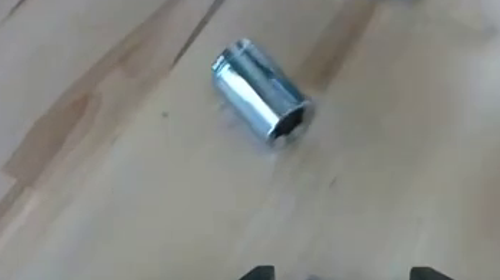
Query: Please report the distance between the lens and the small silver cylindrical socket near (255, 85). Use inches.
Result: 4.7 inches
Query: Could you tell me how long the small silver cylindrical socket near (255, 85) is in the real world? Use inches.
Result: 1.1 inches
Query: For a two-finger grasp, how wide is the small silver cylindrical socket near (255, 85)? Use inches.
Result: 0.6 inches
